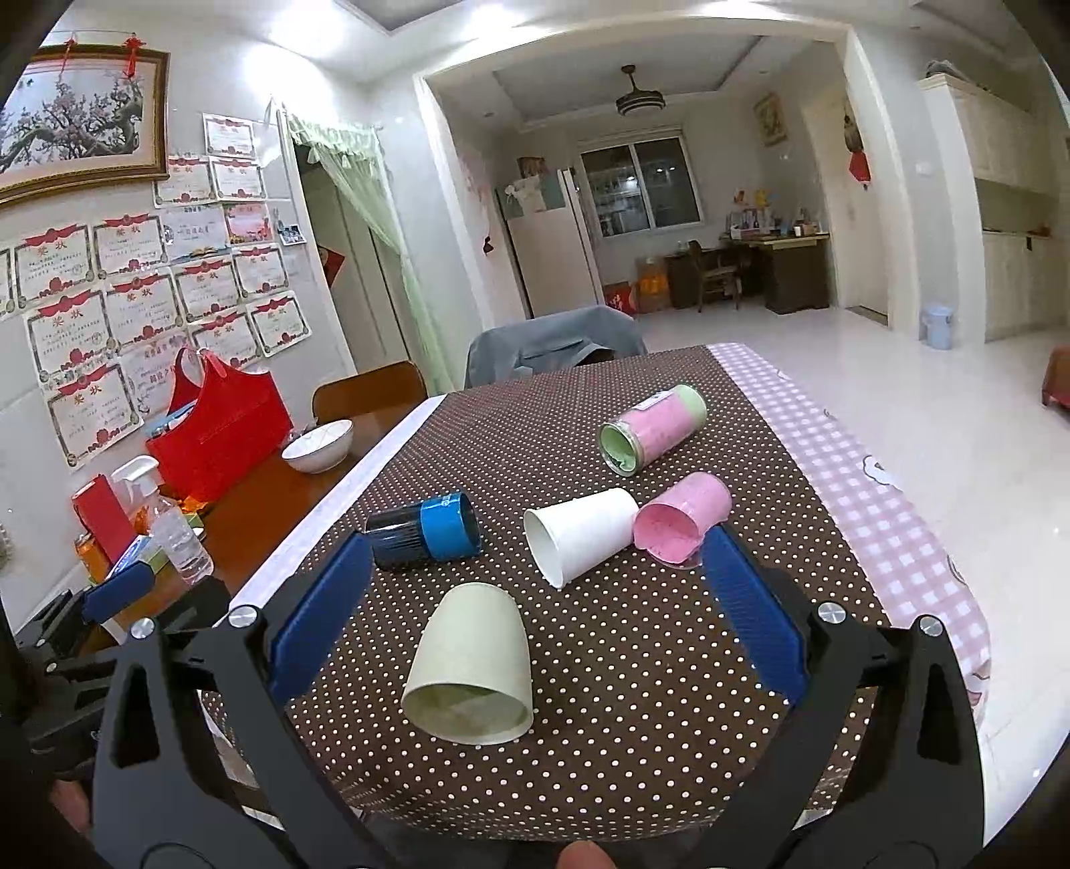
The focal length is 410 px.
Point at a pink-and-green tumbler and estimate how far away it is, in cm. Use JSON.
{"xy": [653, 428], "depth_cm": 45.0}
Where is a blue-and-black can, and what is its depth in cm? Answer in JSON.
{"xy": [429, 532], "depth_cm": 37.4}
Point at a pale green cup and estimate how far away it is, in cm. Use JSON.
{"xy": [472, 662], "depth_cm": 19.4}
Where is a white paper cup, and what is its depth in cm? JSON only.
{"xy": [579, 535], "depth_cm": 31.6}
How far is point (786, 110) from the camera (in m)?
2.760
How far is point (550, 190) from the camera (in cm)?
356.9
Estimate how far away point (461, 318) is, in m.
2.549
